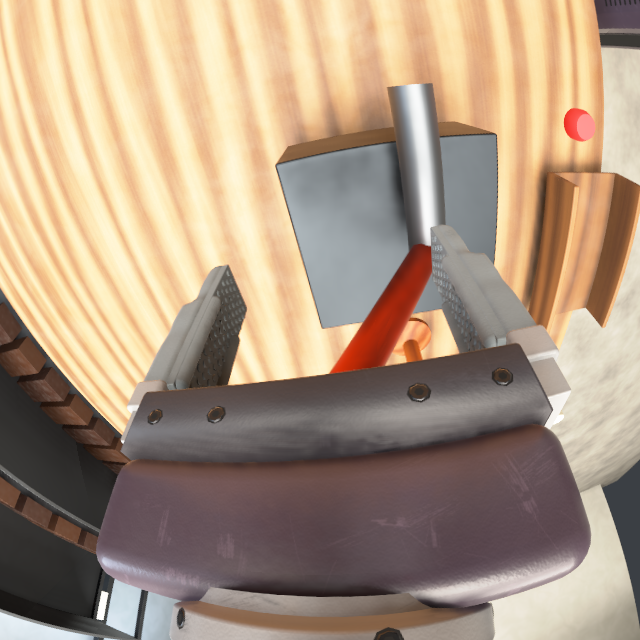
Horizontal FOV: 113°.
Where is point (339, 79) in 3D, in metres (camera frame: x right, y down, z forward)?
(0.019, -0.234, 0.255)

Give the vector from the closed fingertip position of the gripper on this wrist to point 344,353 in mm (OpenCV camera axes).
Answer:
(6, 40, 4)

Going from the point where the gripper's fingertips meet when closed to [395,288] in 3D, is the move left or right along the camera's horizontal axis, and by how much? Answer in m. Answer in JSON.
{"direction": "right", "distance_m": 0.038}

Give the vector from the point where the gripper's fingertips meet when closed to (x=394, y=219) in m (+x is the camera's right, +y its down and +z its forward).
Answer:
(0.052, -0.054, 0.088)

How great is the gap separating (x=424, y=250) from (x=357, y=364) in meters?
0.109

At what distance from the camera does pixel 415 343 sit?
43.4cm

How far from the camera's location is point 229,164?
0.311 m

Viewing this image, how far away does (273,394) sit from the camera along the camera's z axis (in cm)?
6.8

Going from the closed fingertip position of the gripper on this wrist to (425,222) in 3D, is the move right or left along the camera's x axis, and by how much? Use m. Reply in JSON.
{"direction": "right", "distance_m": 0.066}

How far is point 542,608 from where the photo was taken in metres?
2.767

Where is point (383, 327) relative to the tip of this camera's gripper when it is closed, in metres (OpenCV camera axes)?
(0.027, 0.028, 0.011)

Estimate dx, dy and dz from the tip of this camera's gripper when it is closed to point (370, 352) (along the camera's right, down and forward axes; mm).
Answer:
(18, 39, 0)

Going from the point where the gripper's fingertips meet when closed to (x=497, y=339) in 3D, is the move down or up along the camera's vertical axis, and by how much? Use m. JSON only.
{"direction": "down", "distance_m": 0.029}

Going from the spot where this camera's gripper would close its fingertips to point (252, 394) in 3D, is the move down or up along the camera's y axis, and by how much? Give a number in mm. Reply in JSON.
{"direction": "down", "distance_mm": 41}

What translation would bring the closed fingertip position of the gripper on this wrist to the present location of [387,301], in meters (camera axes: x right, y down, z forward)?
(0.031, 0.014, 0.024)

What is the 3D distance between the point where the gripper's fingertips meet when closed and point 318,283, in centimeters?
12.7

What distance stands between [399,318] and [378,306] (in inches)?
0.53

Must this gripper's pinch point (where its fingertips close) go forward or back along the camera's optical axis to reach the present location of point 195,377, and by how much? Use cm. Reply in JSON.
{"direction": "back", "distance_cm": 4.5}

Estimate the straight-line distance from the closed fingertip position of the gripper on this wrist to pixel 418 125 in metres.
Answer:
0.108
